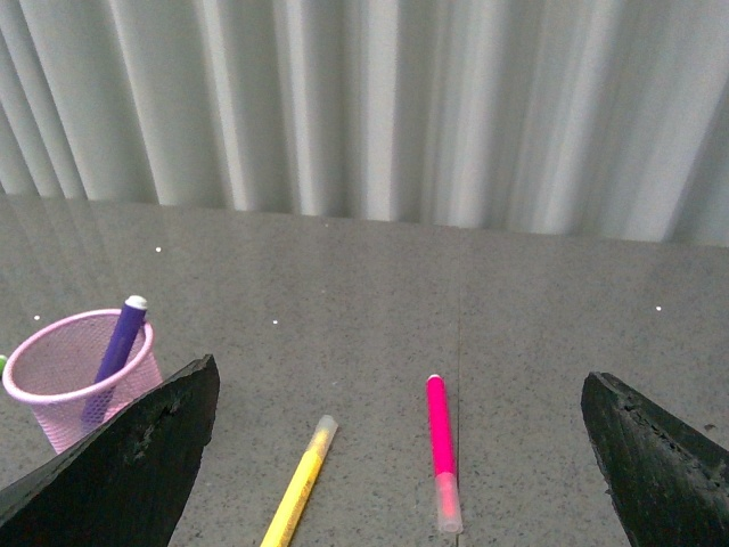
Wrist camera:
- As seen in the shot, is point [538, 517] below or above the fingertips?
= below
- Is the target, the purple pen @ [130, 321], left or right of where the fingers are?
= left
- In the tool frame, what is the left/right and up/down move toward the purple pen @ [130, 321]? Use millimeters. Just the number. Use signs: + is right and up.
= [-163, -104]
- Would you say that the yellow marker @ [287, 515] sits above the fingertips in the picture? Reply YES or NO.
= NO
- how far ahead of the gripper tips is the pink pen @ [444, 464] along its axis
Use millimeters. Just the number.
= 139
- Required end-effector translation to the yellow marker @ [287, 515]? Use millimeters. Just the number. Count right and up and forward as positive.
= [-58, -207, +99]
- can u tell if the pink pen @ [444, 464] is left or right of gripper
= right
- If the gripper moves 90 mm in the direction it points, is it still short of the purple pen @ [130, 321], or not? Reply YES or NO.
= YES
